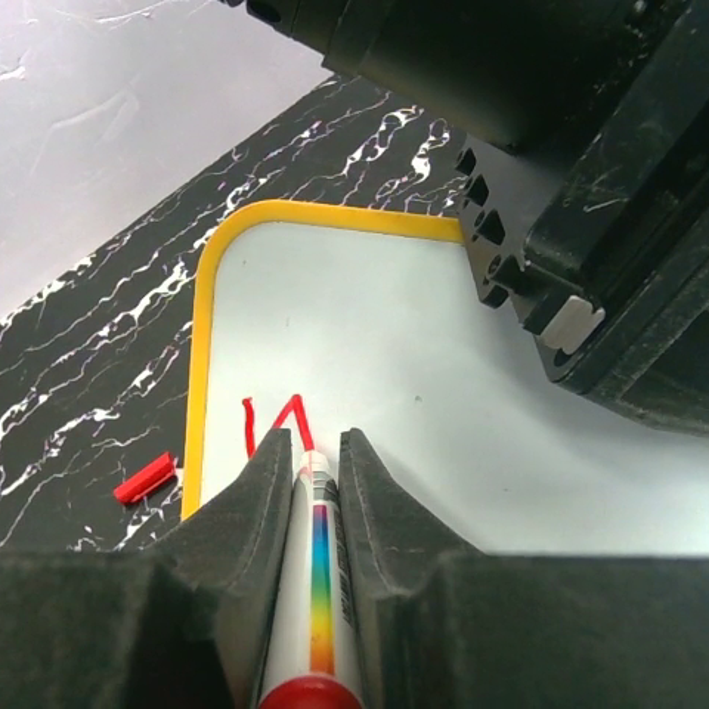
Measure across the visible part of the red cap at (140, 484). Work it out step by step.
Real size ~ 4.1 cm
Endpoints: (119, 500), (173, 461)
Apparent size = sqrt((173 - 119)**2 + (500 - 461)**2) = 67 px
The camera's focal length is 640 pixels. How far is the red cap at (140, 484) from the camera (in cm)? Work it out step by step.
Distance from the camera = focal length * real size / apparent size = 640 * 4.1 / 67 = 39.2 cm
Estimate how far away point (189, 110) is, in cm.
61.3
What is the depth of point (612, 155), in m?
0.089
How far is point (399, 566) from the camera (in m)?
0.075
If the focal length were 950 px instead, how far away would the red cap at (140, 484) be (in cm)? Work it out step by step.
Distance from the camera = focal length * real size / apparent size = 950 * 4.1 / 67 = 58.1 cm
